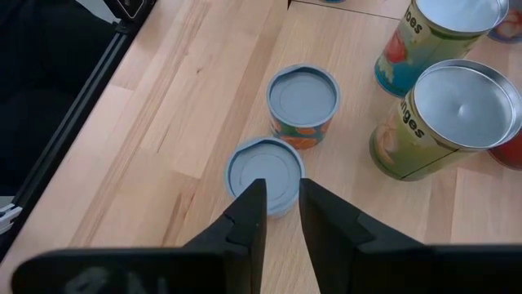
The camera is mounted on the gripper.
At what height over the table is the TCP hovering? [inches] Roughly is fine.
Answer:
8 inches.
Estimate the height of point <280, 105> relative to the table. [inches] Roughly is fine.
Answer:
4 inches.
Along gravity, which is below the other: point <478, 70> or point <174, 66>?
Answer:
Point <174, 66>.
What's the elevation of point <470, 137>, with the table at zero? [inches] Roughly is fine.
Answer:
5 inches.
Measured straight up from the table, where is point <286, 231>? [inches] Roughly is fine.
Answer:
2 inches.
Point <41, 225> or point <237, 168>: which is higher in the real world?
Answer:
Point <237, 168>.
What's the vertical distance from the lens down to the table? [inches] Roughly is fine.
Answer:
12 inches.
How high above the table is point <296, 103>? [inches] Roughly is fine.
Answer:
4 inches.
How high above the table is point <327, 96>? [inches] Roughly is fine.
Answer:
4 inches.
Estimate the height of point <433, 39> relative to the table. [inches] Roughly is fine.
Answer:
5 inches.
